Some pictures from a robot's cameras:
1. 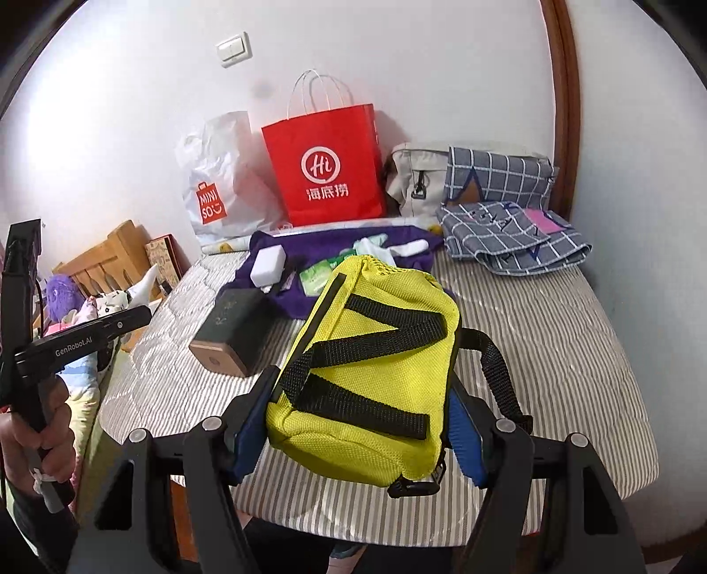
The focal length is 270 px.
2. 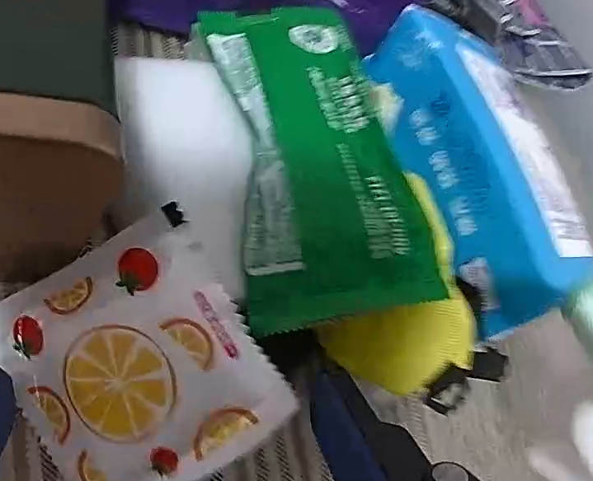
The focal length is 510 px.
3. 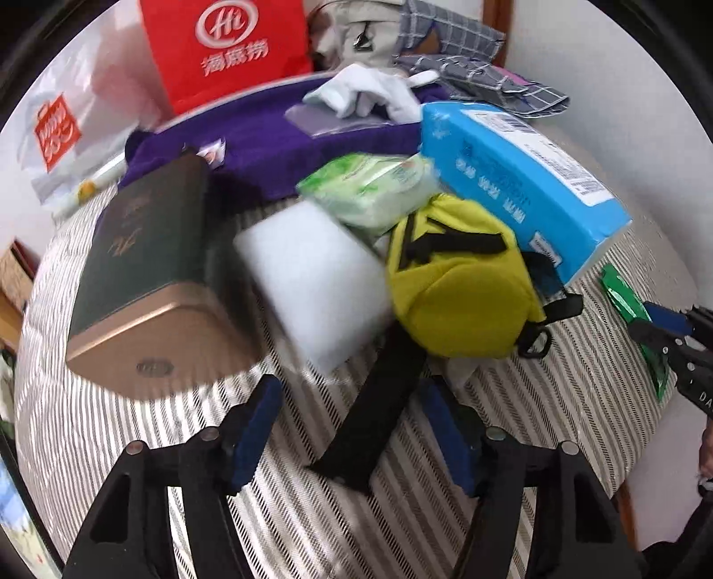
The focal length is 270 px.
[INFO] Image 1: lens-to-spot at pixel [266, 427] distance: 8.8 cm
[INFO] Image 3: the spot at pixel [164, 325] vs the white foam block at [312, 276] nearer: The spot at pixel [164, 325]
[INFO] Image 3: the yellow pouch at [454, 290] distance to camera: 8.9 cm
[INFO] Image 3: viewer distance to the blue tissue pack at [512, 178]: 12.5 cm
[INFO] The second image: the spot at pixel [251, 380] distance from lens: 11.7 cm
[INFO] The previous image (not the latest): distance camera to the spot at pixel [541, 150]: 24.1 cm
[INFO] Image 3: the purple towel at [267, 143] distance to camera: 22.3 cm
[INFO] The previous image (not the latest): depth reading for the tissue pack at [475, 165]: 21.1 cm
